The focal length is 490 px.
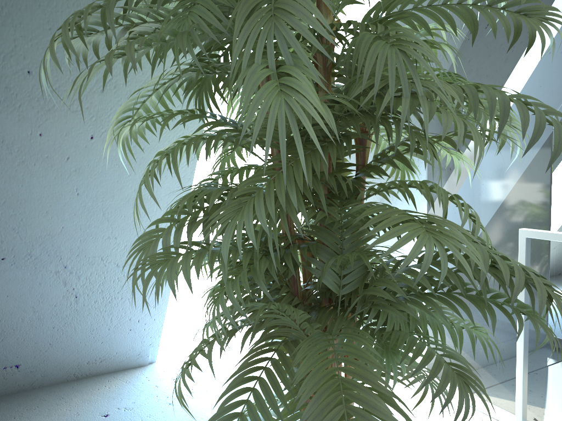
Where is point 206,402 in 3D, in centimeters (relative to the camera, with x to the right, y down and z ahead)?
(-36, 92, 233)

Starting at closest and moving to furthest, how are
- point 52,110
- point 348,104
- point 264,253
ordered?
point 348,104 → point 264,253 → point 52,110

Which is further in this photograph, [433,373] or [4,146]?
[4,146]

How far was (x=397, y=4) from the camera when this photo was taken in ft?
3.16

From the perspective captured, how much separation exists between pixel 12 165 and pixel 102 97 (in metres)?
0.39

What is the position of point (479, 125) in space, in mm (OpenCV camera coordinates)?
(302, -130, 739)

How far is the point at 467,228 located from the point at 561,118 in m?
0.61

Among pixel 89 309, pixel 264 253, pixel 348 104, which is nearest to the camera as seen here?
pixel 348 104

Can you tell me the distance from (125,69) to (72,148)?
997 mm

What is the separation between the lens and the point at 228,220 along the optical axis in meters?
0.82

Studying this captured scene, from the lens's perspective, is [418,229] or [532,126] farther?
[532,126]

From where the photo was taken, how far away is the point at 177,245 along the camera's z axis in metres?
0.87

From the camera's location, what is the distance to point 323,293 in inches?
40.5

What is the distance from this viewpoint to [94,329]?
2.40 meters

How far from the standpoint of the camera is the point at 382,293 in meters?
0.87

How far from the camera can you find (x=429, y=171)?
235 centimetres

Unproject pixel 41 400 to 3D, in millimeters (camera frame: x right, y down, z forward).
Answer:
(-1174, 932, 2384)

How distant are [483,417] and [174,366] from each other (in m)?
1.61

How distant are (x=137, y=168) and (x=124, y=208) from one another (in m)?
0.20

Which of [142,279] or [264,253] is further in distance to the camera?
[264,253]

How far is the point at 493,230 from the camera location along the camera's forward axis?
2.05 m

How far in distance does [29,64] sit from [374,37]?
1203 millimetres

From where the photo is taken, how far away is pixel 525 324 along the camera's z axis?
1821 mm
